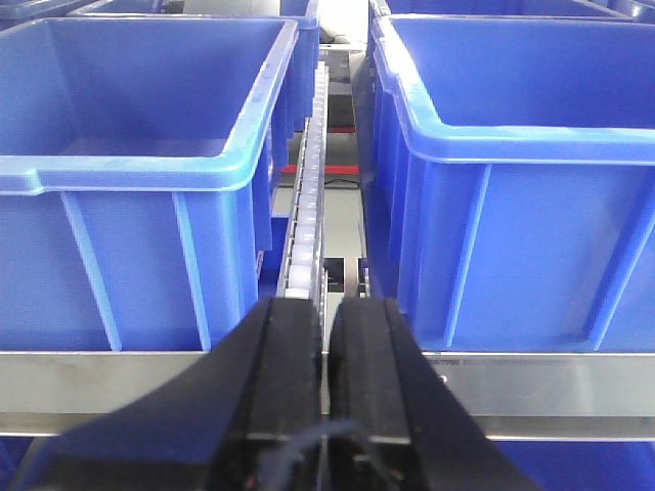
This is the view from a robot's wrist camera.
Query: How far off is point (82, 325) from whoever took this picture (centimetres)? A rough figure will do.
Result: 36 centimetres.
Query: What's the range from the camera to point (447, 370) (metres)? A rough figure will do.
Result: Depth: 0.37 metres.
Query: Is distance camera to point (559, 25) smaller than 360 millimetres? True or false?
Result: False
